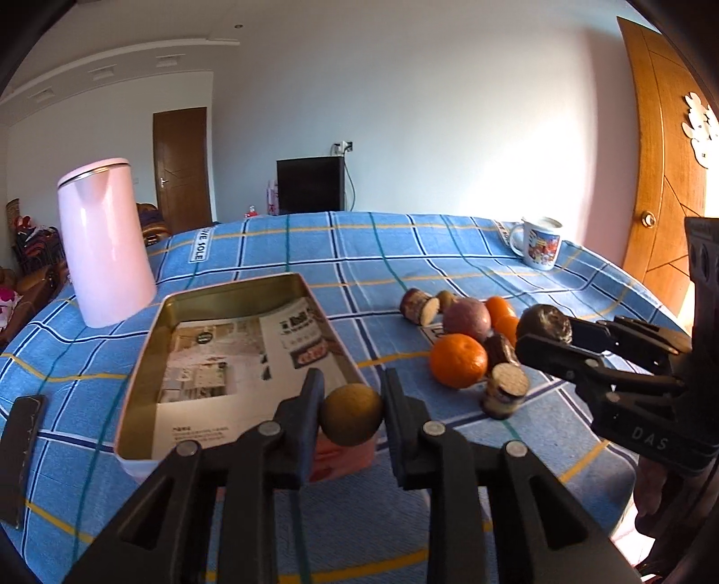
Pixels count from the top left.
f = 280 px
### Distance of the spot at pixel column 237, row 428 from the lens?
16.4 centimeters.

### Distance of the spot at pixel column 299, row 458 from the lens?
7.0 centimeters.

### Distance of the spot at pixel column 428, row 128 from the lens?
120.2 centimeters.

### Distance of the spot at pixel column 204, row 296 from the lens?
25.9 centimeters.

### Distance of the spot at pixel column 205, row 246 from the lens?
41.8 centimeters.

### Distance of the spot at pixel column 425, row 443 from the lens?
7.4 centimeters.

